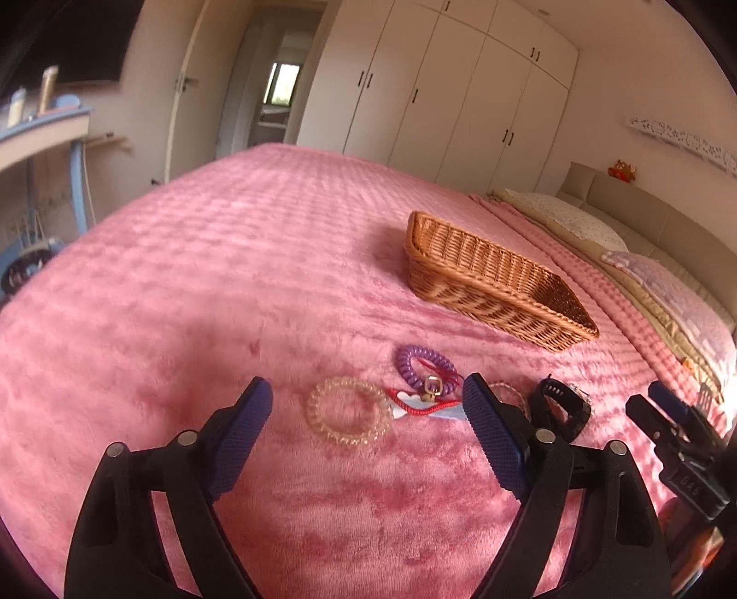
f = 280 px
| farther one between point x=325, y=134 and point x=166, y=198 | Point x=325, y=134 |
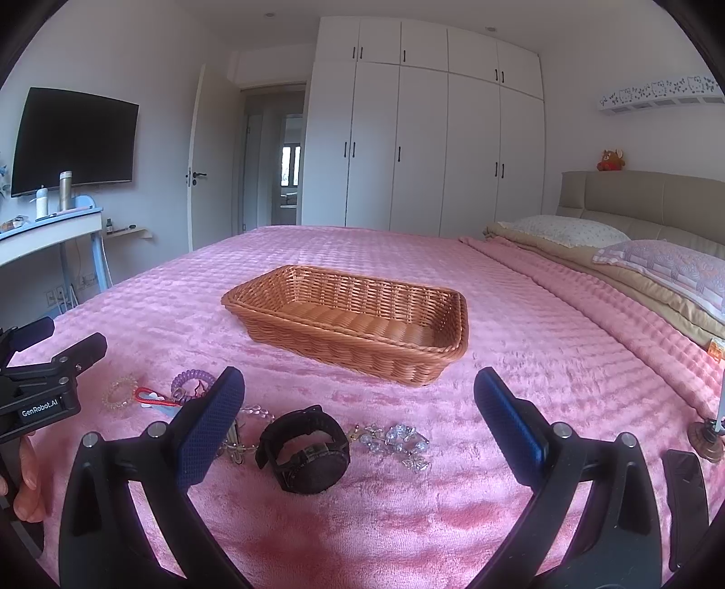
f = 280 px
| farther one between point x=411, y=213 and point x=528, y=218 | Point x=411, y=213 |
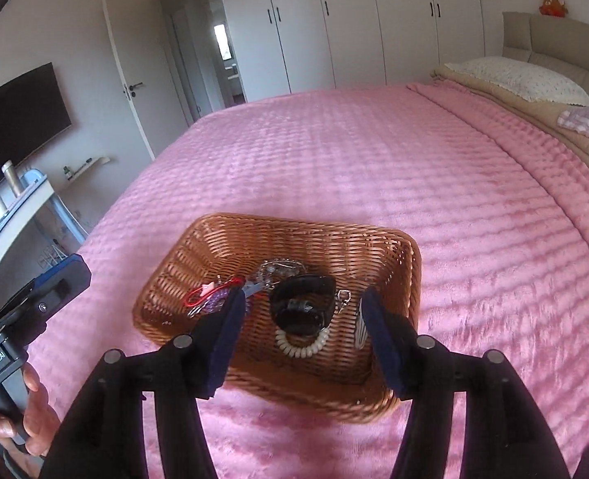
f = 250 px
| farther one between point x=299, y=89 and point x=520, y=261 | Point x=299, y=89 |
